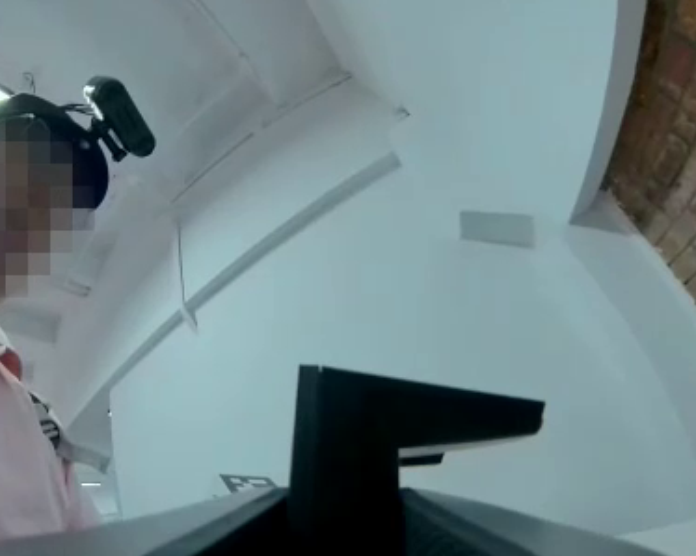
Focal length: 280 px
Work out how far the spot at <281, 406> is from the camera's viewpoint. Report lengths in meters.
0.916 meters
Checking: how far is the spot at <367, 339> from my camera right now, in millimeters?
911 millimeters
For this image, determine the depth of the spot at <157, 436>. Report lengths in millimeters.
1111 millimeters
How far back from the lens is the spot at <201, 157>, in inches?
76.6 inches
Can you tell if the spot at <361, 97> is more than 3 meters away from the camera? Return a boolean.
false
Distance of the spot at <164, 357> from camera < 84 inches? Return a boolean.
true
